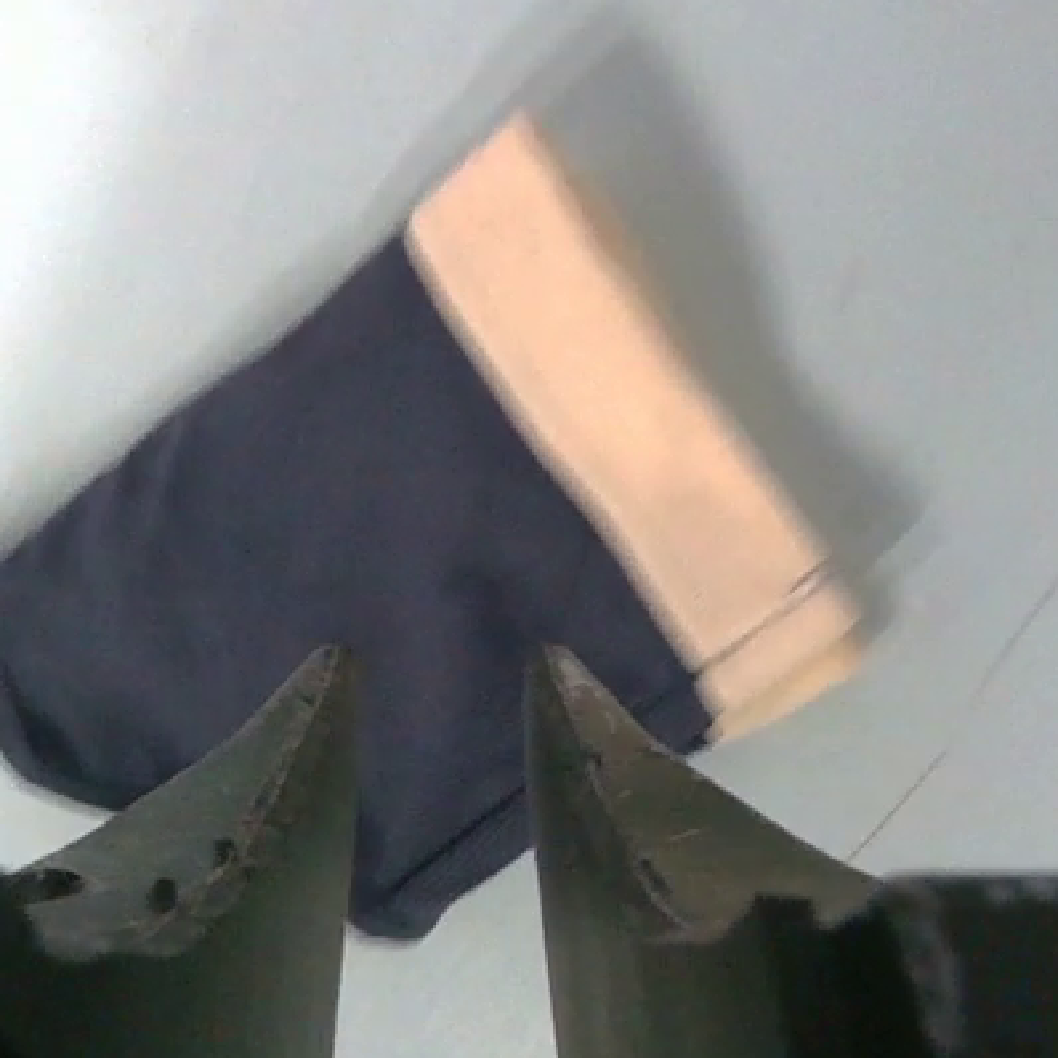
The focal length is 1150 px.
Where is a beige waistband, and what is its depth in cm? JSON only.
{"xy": [540, 299], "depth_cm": 24.7}
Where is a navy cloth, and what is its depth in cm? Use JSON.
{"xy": [338, 506], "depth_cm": 29.1}
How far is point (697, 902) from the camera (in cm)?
6.9
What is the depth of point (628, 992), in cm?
6.7
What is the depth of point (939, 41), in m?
0.224
